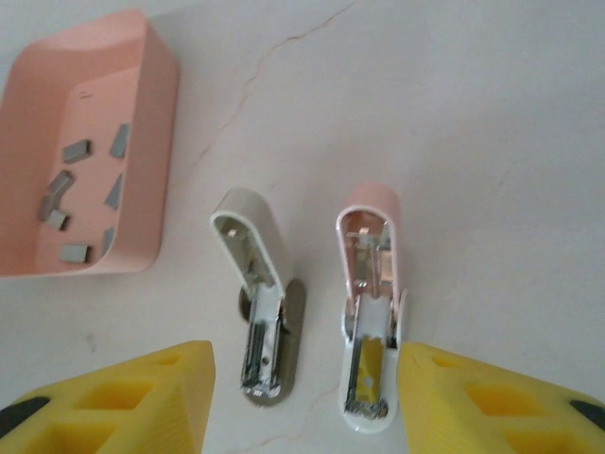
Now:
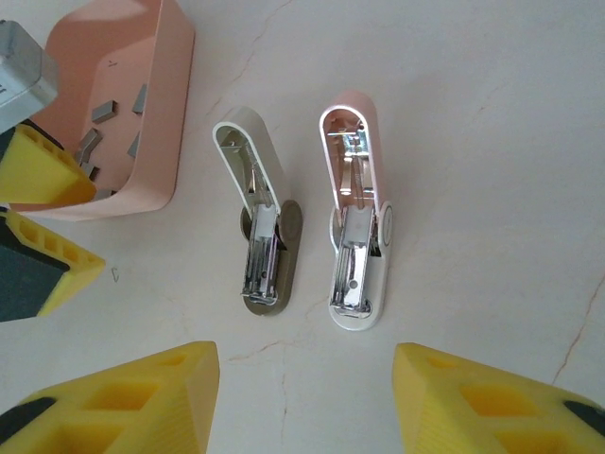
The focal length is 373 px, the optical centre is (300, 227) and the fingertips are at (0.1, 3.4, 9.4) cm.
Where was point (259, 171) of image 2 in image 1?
[261, 256]
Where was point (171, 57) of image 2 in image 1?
[154, 100]
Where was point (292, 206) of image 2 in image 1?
[296, 287]
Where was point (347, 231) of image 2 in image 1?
[361, 322]
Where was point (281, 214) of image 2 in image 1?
[285, 298]
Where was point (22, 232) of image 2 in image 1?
out of view
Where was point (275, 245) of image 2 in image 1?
[278, 330]
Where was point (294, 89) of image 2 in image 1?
[292, 144]
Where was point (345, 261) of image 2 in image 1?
[358, 354]
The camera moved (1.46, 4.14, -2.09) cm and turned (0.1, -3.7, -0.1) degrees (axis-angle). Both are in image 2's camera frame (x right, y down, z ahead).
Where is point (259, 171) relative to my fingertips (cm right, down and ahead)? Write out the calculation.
Same point in image 1: (261, 256)
Lens distortion: small
Corrected for the turn = (261, 256) rotated by (-0.1, 3.7, 0.1) degrees = (285, 256)
Parallax in y = 256 - 171 = 85 px
Pixels from centre = 256 - 227 = 29 px
Depth = (focal length * move down - pixels from centre * move ahead) / parallax = (373 * 4.14 - 29 * (-2.09)) / 85 = (1544.22 - (-60.61)) / 85 = 1604.83 / 85 = 18.9 cm
Right of the camera = (x - centre x) * depth / focal length = (259 - 300) * 18.9 / 373 = -2.1 cm
Down from the camera = (y - centre y) * depth / focal length = (171 - 227) * 18.9 / 373 = -2.8 cm
From the fingertips = (right, down, depth) - fingertips = (-2.1, -2.8, 18.9) - (0.1, 3.4, 9.4) = (-2.2, -6.2, 9.5) cm
Would the fingertips close on that exact spot? no
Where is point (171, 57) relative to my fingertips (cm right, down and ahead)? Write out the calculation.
Same point in image 1: (154, 100)
Lens distortion: small
Corrected for the turn = (154, 100) rotated by (-0.1, 3.7, 0.1) degrees = (181, 103)
Parallax in y = 103 - 57 = 46 px
Pixels from centre = 103 - 227 = -124 px
Depth = (focal length * move down - pixels from centre * move ahead) / parallax = (373 * 4.14 - (-124) * (-2.09)) / 46 = (1544.22 - 259.16) / 46 = 1285.06 / 46 = 27.9 cm
Right of the camera ~ -9.7 cm
Down from the camera ~ -12.8 cm
From the fingertips = (right, down, depth) - fingertips = (-9.7, -12.8, 27.9) - (0.1, 3.4, 9.4) = (-9.8, -16.2, 18.5) cm
Would the fingertips close on that exact spot? no
